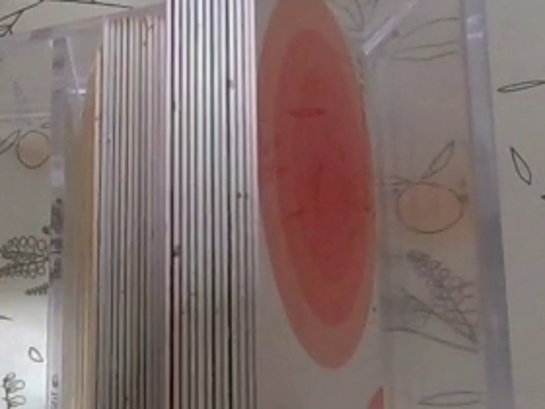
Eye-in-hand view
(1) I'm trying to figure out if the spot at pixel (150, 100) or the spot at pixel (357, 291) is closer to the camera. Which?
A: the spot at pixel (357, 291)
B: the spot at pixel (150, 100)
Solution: B
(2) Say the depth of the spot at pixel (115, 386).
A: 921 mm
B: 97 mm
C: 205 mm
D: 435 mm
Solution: B
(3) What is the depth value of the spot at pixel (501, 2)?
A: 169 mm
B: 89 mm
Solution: A
